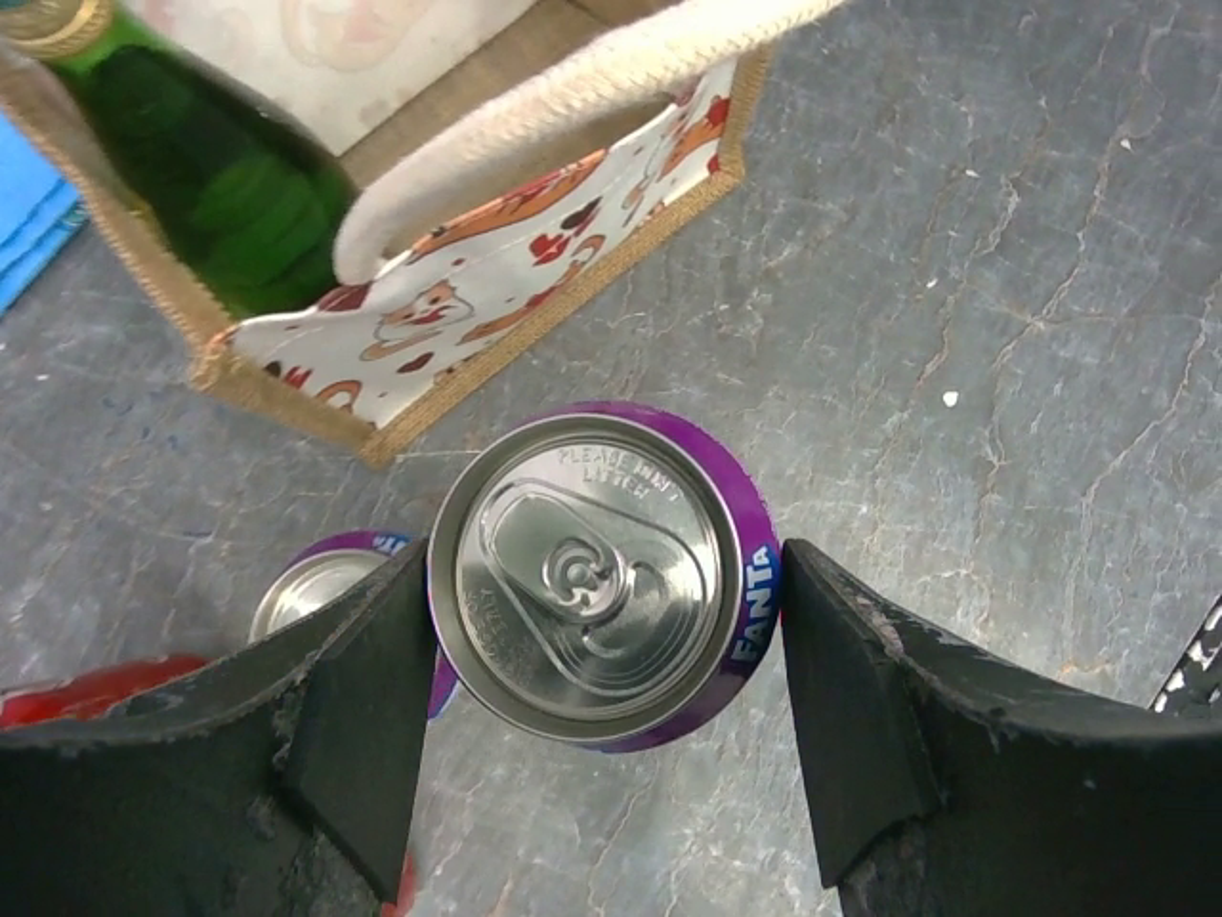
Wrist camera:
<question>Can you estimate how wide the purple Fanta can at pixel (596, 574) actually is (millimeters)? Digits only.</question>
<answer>61</answer>
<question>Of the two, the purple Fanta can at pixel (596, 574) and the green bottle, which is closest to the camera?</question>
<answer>purple Fanta can</answer>
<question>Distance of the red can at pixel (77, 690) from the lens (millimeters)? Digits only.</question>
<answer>237</answer>
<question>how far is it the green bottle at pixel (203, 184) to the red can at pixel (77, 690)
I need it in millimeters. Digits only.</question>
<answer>165</answer>
